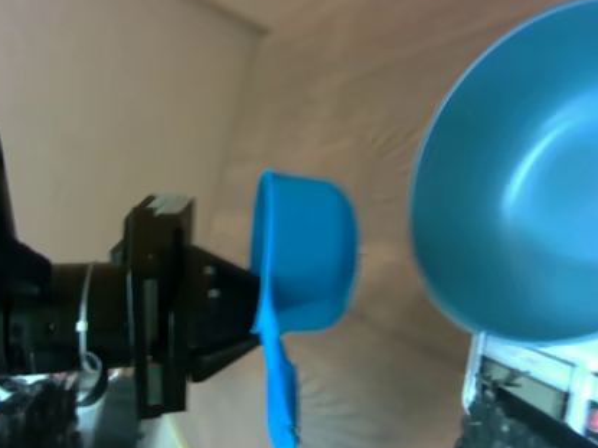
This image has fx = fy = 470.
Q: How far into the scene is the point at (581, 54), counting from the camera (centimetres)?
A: About 24.9cm.
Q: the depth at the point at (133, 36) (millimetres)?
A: The point at (133, 36) sits about 827mm away.
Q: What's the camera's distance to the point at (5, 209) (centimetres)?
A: Roughly 19.6cm.
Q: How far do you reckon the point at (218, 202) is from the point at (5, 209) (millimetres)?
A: Approximately 742mm.
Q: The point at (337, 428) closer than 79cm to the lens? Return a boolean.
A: True
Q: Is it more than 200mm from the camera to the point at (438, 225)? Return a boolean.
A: True
